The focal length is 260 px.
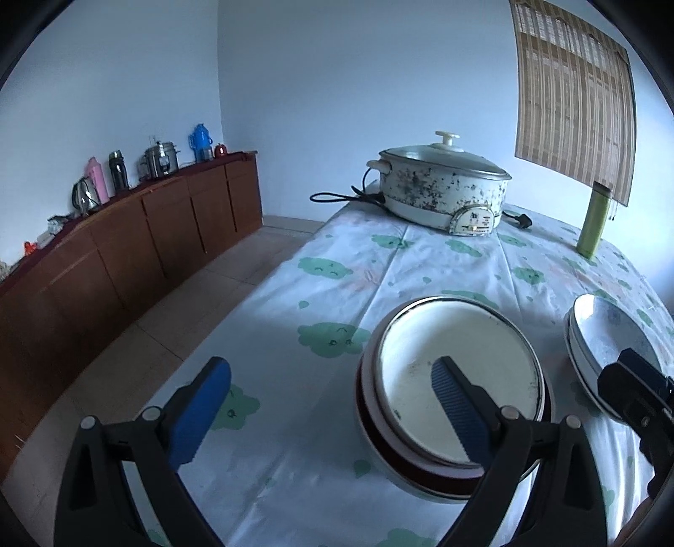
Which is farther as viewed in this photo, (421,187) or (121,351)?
(121,351)

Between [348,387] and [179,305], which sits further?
[179,305]

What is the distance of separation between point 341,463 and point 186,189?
192.8 cm

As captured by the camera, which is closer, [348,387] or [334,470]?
[334,470]

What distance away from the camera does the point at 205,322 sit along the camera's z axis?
1418 mm

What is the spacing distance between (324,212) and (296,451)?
2.20 metres

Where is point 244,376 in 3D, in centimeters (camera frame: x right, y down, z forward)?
(-7.1, 7.4, 19.8)

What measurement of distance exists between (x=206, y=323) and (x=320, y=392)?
1.43 metres

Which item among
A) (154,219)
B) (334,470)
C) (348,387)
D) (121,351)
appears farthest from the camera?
(154,219)

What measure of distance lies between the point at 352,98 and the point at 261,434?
6.722 feet

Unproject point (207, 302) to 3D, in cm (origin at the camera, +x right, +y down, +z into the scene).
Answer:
(-80.9, 9.8, 156.6)

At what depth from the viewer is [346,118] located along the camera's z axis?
1.64 m

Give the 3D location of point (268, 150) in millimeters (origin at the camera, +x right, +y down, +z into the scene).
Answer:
(-549, -1246, 2054)

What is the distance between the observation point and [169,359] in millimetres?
1182

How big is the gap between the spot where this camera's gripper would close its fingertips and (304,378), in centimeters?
8.0

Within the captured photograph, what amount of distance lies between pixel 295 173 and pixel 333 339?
2.16 meters

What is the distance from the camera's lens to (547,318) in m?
0.23

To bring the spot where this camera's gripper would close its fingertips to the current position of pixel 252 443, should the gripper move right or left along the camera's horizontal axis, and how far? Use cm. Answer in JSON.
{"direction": "left", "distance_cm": 5.4}

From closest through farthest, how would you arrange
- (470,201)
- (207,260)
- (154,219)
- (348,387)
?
(348,387)
(470,201)
(154,219)
(207,260)

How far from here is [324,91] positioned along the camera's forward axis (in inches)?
61.68

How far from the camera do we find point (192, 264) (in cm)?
179.5

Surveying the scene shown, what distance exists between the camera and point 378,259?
348mm

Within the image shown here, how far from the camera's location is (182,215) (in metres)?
1.59

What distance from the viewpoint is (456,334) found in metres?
0.15

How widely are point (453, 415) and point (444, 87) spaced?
6.389ft

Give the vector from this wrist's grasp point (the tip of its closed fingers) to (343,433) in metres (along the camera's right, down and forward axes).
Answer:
(0.010, 0.066, 0.028)

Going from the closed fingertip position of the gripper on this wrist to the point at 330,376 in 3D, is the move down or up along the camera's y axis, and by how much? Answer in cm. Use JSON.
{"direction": "down", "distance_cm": 3.6}
